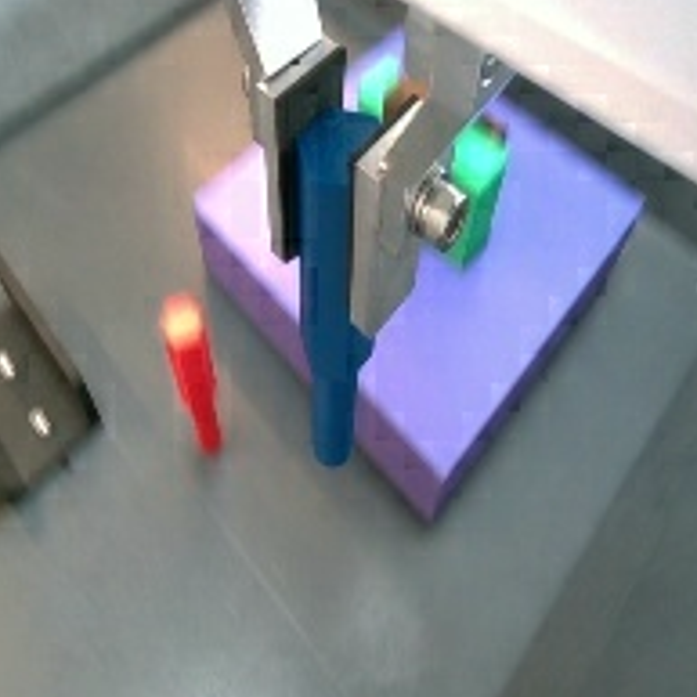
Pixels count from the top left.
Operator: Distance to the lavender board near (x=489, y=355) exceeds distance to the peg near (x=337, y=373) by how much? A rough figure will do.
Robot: 19 cm
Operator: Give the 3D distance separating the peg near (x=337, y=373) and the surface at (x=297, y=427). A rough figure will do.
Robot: 22 cm
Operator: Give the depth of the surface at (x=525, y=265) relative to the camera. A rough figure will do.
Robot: 39 cm
